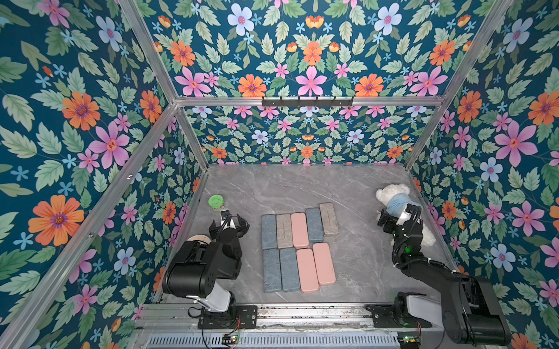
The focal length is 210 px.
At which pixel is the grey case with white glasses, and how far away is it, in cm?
(272, 281), 80.2 cm
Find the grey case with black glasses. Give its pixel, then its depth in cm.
(284, 221), 96.0 cm
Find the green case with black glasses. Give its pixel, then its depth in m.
(329, 222), 0.959 m
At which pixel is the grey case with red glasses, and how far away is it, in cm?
(268, 231), 92.9 cm
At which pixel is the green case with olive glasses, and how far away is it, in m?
(314, 224), 0.948 m
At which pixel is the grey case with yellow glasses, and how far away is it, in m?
(288, 257), 0.858 m
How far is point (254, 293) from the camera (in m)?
0.806
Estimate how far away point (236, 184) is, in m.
1.135
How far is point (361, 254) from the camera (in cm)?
89.8
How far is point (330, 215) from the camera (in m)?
0.978
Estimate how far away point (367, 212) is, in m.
1.029
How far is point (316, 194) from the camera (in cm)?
109.6
